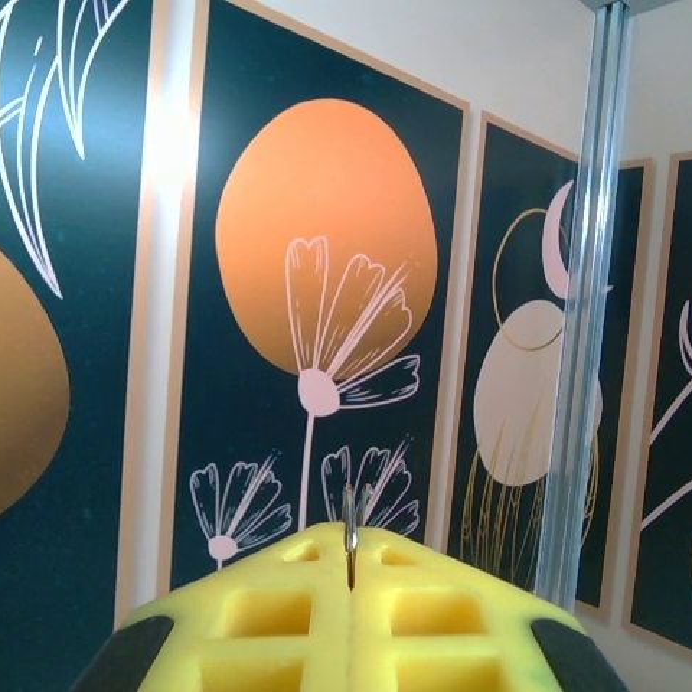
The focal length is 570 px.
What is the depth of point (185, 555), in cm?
46.6
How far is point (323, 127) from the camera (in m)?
0.511
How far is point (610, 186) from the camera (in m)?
0.775
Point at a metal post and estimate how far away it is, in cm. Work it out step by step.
Position in the image: (596, 183)
Endpoints: (567, 302), (604, 306)
Size in pixels = sqrt((604 - 567)^2 + (306 - 302)^2) = 37 px
Actual size ≈ 5.0 cm
Distance from the camera = focal length * actual size / size in pixels = 570 * 5.0 / 37 = 77.0 cm
